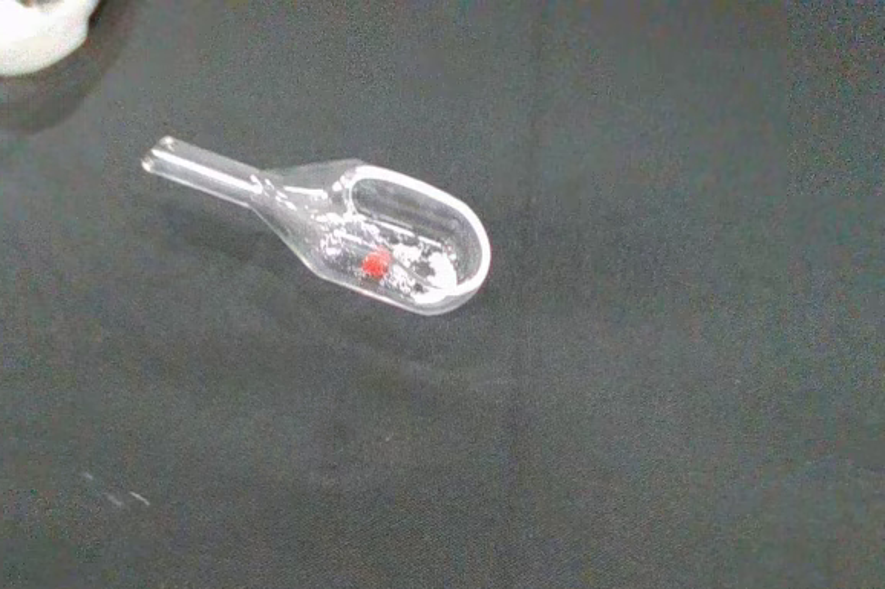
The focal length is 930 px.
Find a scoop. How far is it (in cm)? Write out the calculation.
Pixel: (351, 245)
Endpoints: (153, 146), (487, 274)
Apparent size = √((487 − 153)² + (274 − 146)²) = 358 px
Actual size ≈ 10.9 cm
Distance from the camera = focal length × actual size / apparent size = 930 × 10.9 / 358 = 28.3 cm
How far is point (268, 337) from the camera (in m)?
0.27
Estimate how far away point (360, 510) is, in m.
0.25
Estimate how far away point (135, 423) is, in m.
0.25
